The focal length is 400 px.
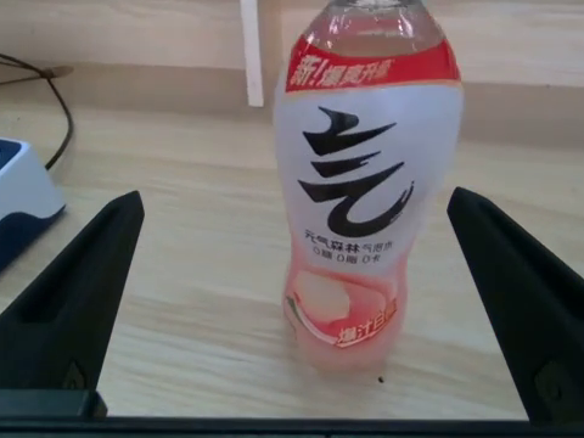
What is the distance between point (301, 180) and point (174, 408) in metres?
0.159

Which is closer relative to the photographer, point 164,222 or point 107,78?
point 164,222

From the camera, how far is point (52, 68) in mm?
591

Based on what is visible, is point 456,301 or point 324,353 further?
point 456,301

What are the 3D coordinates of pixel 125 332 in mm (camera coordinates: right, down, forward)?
(-108, 74, 254)

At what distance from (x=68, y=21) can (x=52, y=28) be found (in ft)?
0.122

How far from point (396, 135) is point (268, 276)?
0.604ft

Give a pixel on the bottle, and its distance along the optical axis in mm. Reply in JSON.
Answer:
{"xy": [361, 208], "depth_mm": 135}

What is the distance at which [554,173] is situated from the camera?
0.347 metres

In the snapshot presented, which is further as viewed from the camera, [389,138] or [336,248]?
[336,248]

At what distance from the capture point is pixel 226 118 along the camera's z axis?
445 millimetres

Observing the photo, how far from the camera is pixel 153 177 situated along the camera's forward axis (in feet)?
1.227

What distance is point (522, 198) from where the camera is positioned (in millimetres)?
327

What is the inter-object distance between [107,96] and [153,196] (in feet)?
0.780

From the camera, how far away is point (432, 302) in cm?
26.1

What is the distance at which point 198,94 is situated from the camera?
1.628ft

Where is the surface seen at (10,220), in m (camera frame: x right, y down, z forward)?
(-0.212, 0.001, 0.288)

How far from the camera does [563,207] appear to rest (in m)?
0.318
